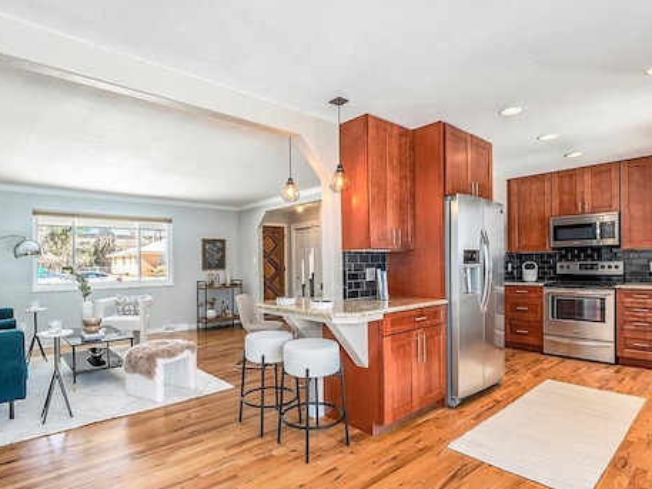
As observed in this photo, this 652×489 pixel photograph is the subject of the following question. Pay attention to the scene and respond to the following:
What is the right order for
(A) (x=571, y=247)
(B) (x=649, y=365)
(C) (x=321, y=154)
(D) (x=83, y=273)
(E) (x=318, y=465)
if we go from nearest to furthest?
(E) (x=318, y=465)
(C) (x=321, y=154)
(B) (x=649, y=365)
(A) (x=571, y=247)
(D) (x=83, y=273)

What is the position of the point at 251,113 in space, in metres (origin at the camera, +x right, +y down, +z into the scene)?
(-0.54, -0.94, 2.92)

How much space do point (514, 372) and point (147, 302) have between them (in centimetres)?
485

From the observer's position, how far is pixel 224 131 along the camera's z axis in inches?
148

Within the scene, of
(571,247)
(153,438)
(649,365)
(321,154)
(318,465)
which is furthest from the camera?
(571,247)

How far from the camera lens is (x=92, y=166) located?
4.82m

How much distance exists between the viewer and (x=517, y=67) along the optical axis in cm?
261

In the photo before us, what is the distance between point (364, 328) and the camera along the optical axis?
2831 mm

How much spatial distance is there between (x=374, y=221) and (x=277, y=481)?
201cm

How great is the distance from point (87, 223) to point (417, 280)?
5763 millimetres

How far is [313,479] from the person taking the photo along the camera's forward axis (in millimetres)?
2205

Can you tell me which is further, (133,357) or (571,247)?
(571,247)

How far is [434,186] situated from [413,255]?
0.66 meters

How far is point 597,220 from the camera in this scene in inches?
201

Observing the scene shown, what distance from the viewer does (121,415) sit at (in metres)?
3.20

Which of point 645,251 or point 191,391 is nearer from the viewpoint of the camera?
point 191,391

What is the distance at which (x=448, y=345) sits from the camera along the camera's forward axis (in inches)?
133

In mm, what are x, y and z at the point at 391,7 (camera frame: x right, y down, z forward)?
(312, -1125, 1967)

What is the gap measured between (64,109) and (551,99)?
378 cm

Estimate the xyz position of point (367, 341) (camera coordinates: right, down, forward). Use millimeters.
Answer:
(299, 714, 2851)

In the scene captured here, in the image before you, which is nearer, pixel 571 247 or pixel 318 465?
pixel 318 465

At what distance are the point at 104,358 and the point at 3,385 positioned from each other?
148cm

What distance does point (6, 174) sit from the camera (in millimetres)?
5181
